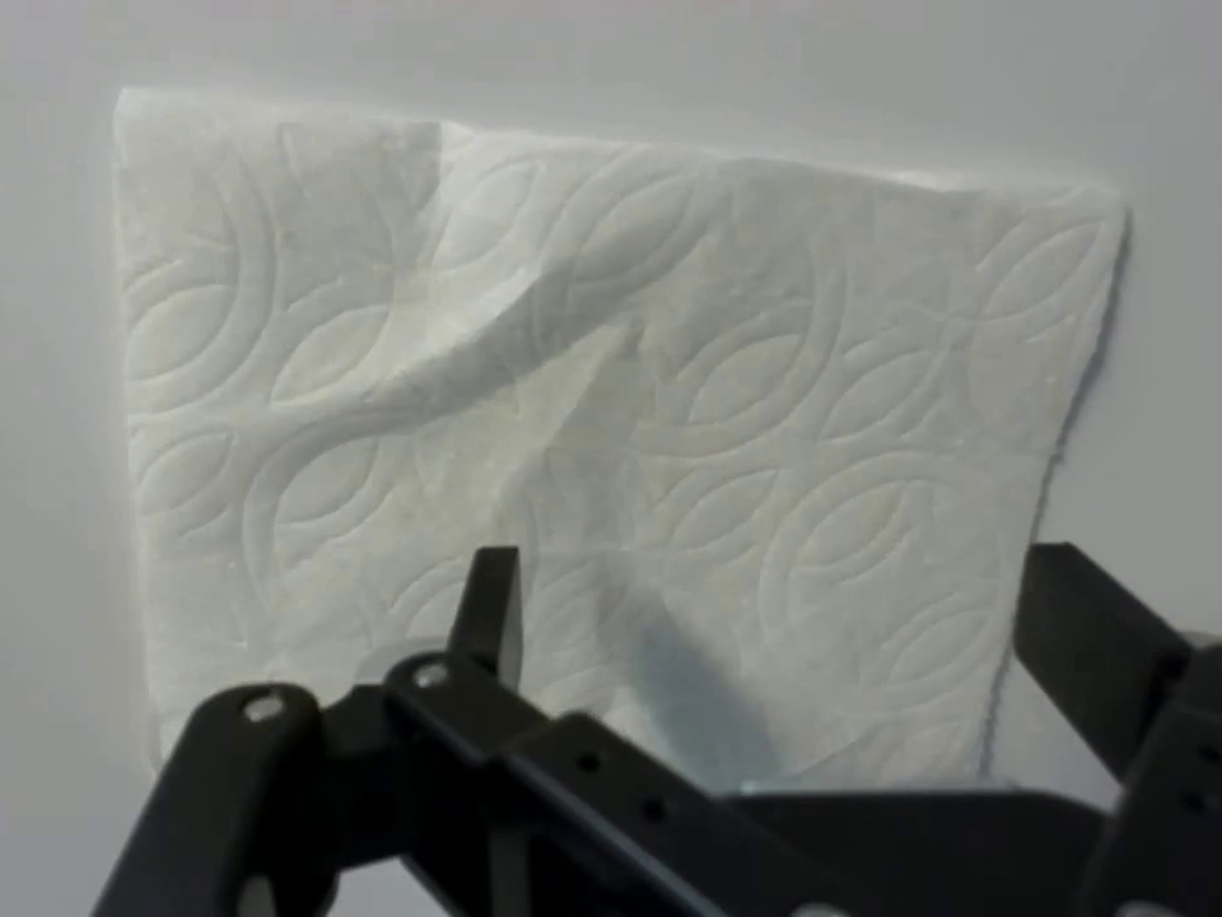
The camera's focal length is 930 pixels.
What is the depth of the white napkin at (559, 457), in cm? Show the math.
Real size ≈ 17.9 cm
Edges: (128, 413), (1036, 506)
Size in the image = √((1036 − 128)² + (506 − 413)²) = 913 px
Distance from the camera = focal length × real size ÷ size in the image = 930 × 17.9 ÷ 913 = 18.2 cm
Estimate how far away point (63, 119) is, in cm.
15.9
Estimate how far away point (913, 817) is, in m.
0.09
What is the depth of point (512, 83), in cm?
16.1
